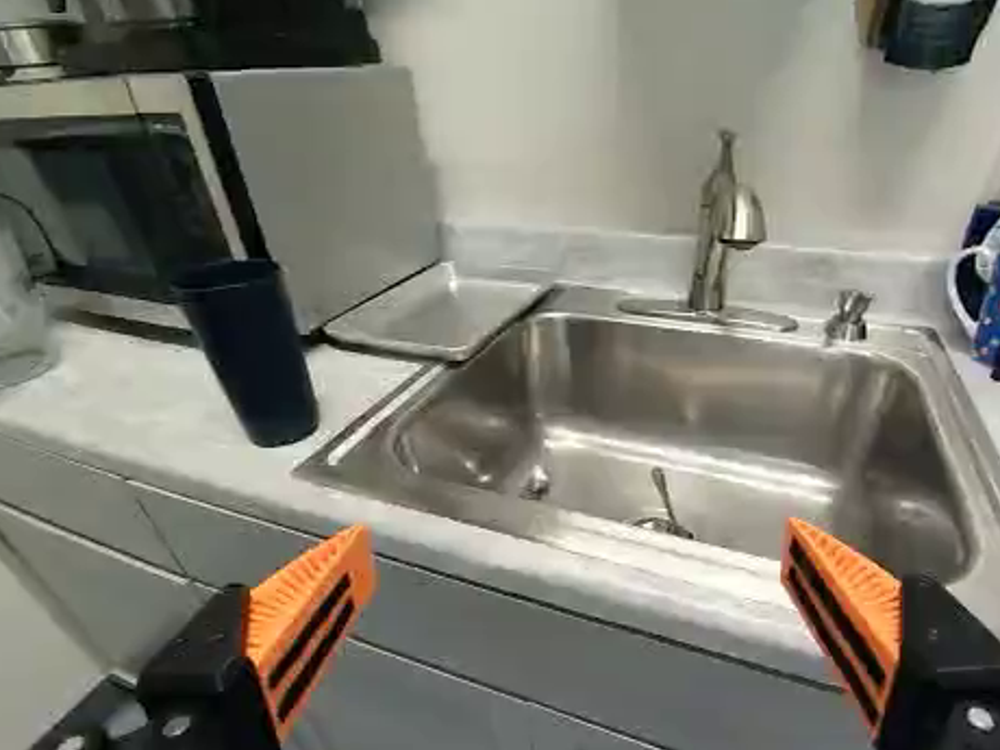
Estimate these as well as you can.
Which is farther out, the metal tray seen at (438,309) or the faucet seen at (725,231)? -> The metal tray.
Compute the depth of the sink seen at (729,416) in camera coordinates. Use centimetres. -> 77.5 centimetres.
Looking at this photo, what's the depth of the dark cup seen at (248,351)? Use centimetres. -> 46.4 centimetres.
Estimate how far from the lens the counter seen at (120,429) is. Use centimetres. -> 55.7 centimetres.
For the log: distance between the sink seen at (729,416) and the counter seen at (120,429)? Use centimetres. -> 75.9 centimetres.
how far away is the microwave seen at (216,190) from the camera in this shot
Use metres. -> 0.541 metres.
